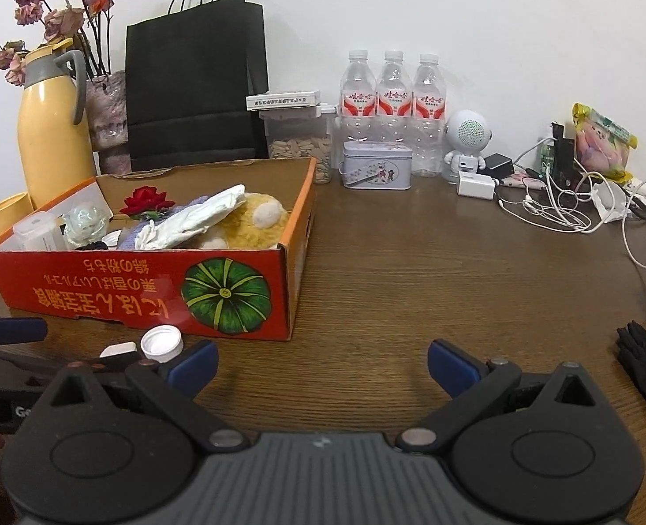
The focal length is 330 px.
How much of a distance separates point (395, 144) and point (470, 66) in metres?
0.237

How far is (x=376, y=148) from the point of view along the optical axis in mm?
474

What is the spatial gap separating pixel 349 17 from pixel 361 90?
15.2 cm

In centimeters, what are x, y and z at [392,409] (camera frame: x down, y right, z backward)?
(8.1, 3.8, -16.6)

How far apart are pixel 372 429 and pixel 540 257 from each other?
278mm

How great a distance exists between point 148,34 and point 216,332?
0.543 metres

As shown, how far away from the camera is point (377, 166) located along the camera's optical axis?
475 mm

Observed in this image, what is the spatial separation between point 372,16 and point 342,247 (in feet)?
1.480

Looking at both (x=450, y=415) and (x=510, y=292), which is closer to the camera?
(x=450, y=415)

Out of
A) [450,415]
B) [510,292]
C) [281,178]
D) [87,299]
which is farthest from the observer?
[281,178]

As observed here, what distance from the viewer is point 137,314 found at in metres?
0.210

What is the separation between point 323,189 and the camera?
0.495 meters

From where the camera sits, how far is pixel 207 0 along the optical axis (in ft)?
1.507

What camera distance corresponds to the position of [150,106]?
475mm

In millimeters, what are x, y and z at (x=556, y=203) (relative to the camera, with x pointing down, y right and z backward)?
(-96, 383, -435)

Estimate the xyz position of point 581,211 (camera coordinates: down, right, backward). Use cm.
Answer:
(-8.3, 42.8, -41.7)

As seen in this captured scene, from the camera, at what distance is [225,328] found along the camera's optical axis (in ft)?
0.688

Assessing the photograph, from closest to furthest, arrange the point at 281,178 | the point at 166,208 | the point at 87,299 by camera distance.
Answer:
1. the point at 87,299
2. the point at 166,208
3. the point at 281,178

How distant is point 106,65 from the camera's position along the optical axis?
0.427 meters

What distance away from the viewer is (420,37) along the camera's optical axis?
475mm

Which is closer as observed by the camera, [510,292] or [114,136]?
[510,292]

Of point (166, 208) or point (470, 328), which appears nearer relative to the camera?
point (470, 328)

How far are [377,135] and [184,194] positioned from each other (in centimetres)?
33.2
